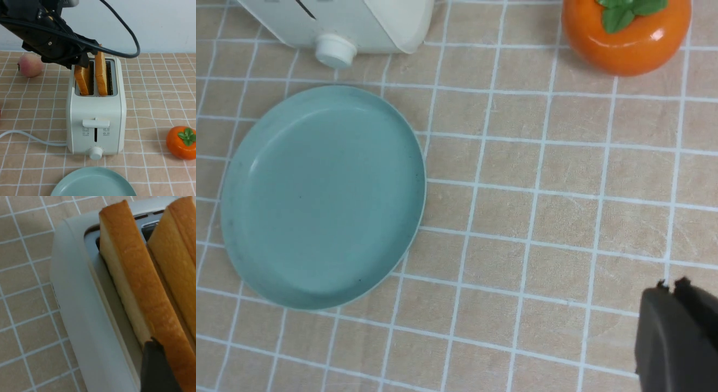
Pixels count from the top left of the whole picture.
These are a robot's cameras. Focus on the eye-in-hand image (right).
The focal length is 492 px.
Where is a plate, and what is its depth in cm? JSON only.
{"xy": [320, 196], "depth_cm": 42.5}
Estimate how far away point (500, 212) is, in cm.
38.4
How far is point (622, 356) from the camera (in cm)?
33.8
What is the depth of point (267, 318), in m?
0.419
